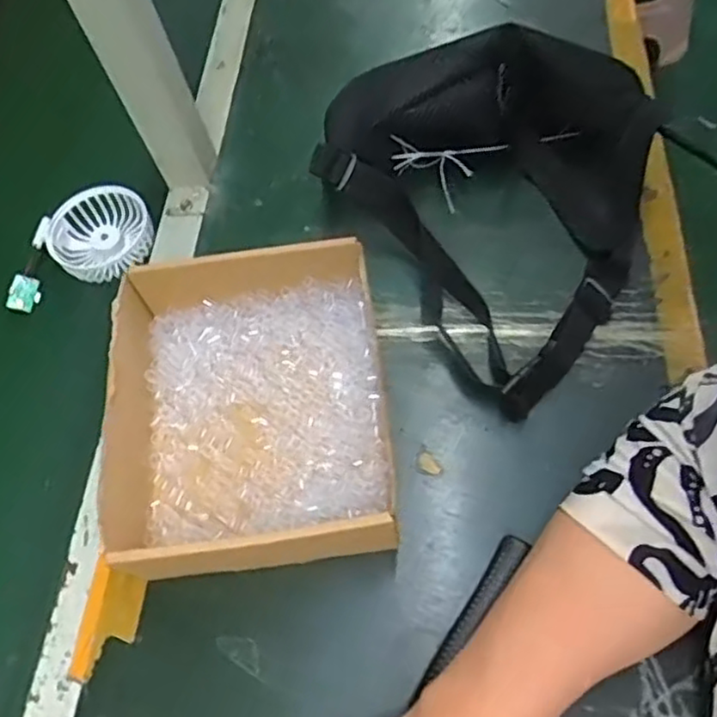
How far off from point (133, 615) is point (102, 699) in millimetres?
49

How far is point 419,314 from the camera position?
523 mm

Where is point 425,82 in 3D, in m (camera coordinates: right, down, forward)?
(0.053, -0.218, 0.533)

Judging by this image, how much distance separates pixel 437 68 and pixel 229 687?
1.534 feet

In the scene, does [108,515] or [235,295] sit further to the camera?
[235,295]

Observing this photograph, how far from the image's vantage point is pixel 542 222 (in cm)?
54.7

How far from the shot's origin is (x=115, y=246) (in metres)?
0.59

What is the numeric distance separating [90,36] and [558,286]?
0.39 m

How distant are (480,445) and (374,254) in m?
0.18

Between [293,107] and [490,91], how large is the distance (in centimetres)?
19.9

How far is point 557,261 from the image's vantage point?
0.52 metres

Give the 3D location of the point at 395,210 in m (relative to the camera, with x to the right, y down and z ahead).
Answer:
(0.030, -0.117, 0.531)

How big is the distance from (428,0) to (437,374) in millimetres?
453

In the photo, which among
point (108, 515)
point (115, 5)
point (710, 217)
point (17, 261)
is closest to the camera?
point (108, 515)

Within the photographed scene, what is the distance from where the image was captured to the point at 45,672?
42.7cm

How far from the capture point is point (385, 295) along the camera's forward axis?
1.752ft

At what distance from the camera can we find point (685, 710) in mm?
377

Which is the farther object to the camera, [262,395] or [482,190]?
[482,190]

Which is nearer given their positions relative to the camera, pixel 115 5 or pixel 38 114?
pixel 115 5

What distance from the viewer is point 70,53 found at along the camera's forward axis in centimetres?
56.7

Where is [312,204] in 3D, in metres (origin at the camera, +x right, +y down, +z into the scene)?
(-0.040, -0.134, 0.583)

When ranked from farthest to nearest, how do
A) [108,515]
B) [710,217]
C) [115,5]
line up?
[710,217], [115,5], [108,515]

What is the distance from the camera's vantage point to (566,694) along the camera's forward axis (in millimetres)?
343
